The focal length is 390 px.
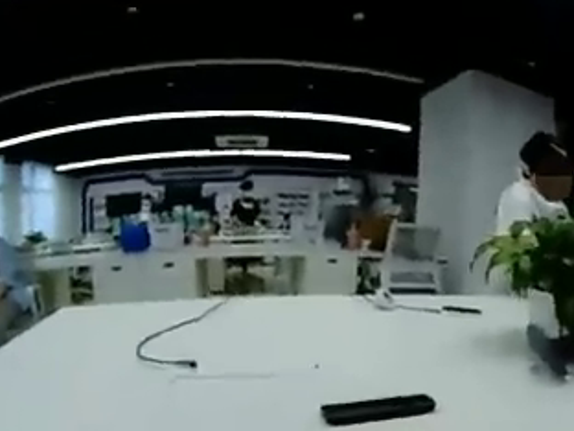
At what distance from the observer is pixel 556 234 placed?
0.64 meters

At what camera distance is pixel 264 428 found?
399 millimetres

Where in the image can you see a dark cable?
(144,343)

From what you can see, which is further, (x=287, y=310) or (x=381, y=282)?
(x=381, y=282)

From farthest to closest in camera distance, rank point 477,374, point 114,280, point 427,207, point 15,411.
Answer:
point 427,207, point 114,280, point 477,374, point 15,411

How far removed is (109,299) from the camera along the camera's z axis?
2.26m

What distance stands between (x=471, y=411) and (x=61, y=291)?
309.1 centimetres

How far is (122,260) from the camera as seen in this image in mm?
2320

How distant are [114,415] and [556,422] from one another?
0.59 meters

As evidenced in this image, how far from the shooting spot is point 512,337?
726 millimetres

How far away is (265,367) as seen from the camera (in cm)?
58.7

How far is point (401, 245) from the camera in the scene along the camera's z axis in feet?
9.11

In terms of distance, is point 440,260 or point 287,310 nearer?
point 287,310

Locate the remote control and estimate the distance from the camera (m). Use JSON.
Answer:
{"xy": [379, 409], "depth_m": 0.413}

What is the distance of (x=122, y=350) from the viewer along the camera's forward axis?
66.5 cm

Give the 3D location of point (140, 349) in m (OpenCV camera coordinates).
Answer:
(-0.287, 0.238, 0.680)

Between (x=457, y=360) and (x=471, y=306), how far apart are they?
490 mm

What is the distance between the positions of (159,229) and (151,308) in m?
2.10

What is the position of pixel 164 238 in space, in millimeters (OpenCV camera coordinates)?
(-959, 141, 2971)
